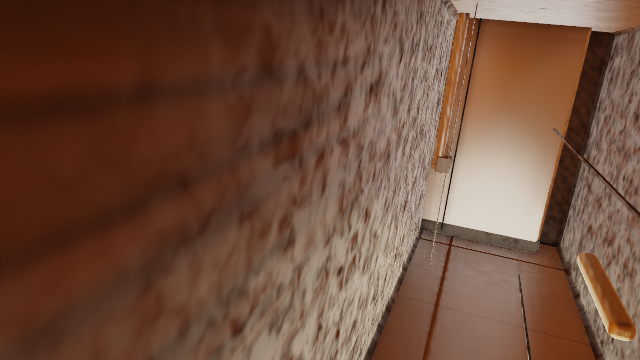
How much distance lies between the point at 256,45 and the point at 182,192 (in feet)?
0.375

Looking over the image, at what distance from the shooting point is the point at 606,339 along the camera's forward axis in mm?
1189

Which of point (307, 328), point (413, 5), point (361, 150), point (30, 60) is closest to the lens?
point (30, 60)

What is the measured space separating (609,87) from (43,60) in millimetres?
1861

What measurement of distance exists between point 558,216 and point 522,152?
1.176ft

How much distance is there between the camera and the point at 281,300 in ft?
1.512

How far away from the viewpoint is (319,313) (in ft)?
2.015

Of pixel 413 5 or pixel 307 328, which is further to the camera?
pixel 413 5

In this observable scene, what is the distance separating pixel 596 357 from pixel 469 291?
376 mm

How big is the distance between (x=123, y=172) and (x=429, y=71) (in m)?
1.139

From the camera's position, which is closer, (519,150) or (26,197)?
(26,197)

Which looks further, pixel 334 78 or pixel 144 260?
pixel 334 78

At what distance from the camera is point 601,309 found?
30.3cm

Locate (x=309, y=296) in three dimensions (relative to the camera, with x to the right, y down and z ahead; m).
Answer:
(-0.012, 0.136, 0.553)

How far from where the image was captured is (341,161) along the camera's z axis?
57.6cm

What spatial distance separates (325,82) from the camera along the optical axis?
1.521 ft

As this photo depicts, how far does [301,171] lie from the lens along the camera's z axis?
446 millimetres

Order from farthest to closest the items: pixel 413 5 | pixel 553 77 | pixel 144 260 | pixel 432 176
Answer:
pixel 432 176, pixel 553 77, pixel 413 5, pixel 144 260

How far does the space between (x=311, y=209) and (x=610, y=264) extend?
3.680ft

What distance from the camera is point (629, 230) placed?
1179 millimetres

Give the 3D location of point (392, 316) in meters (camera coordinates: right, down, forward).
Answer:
(0.198, 0.372, 1.288)

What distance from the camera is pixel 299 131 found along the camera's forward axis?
0.421 metres

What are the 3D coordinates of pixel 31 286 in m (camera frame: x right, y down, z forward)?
(-0.110, 0.041, 0.180)
